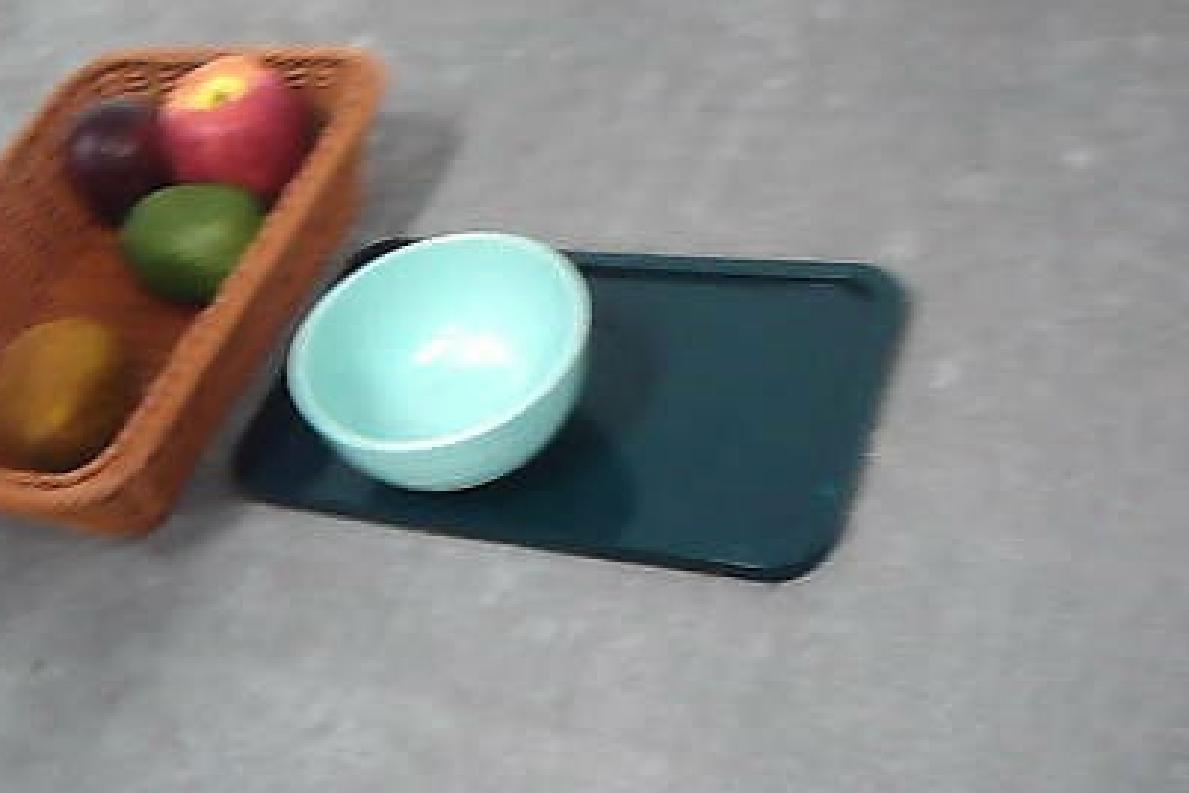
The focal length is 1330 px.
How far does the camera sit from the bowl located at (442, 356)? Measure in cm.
Depth: 58.2 centimeters.
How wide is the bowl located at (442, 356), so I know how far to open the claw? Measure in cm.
The bowl located at (442, 356): about 12.3 centimeters.
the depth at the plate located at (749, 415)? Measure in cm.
Around 53.9 centimeters.
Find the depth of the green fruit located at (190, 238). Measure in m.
Depth: 0.616 meters.
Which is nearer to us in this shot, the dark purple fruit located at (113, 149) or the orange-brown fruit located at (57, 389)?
Going with the orange-brown fruit.
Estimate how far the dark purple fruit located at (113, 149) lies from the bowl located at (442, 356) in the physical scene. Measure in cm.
Roughly 21.5 centimeters.
